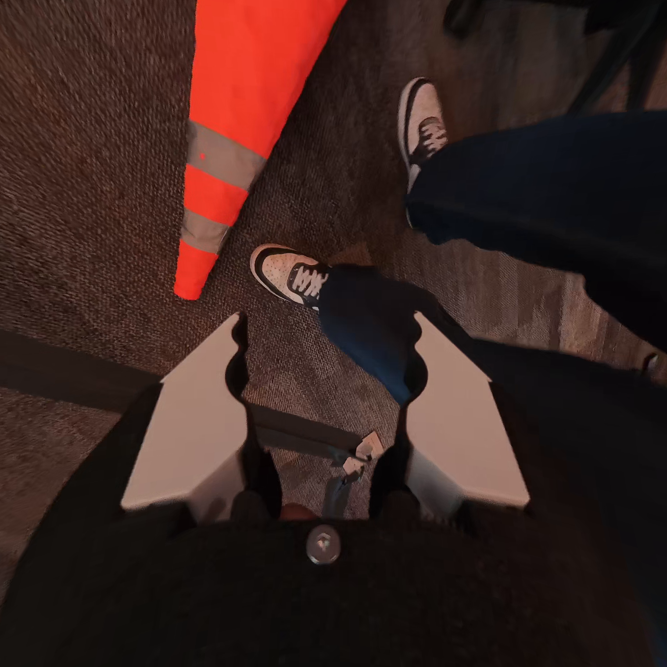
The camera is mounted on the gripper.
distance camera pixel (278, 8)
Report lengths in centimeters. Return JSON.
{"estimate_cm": 36.7}

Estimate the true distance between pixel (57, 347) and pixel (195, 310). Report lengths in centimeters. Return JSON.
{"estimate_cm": 24.5}

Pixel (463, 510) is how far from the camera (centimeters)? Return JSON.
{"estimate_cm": 6.2}

